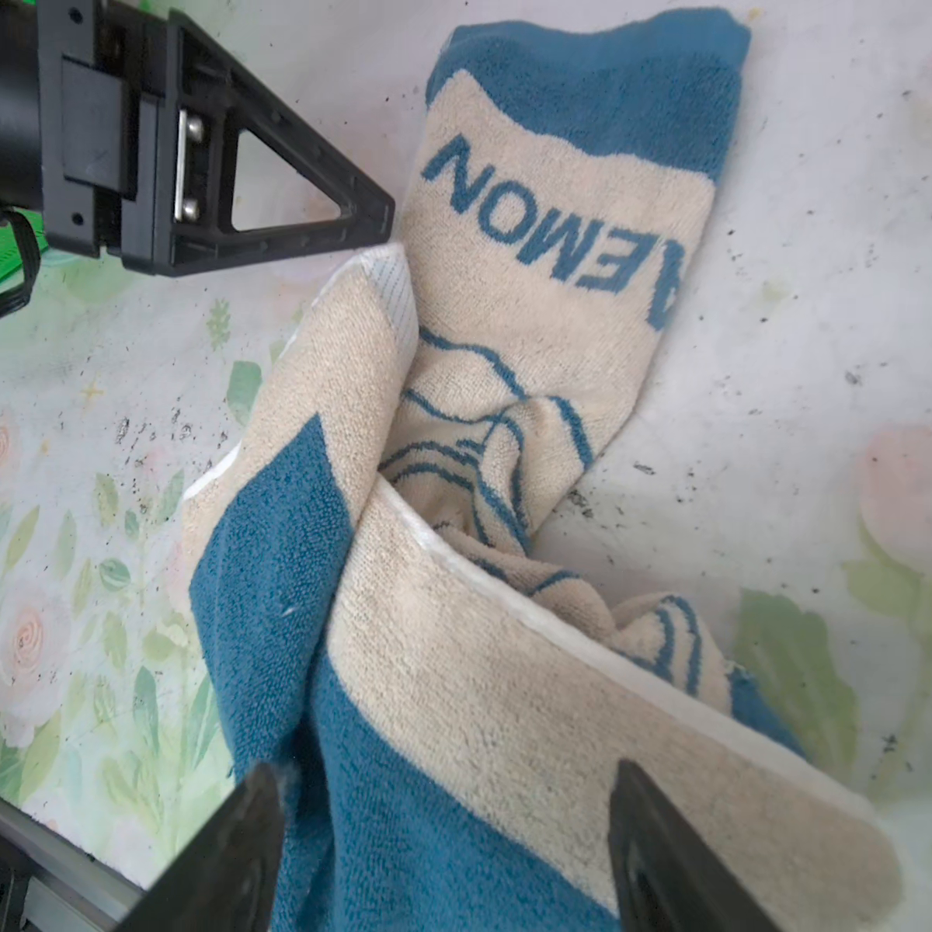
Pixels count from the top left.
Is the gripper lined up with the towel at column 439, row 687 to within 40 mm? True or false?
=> true
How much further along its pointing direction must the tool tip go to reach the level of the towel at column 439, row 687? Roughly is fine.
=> That'd be 4 cm.
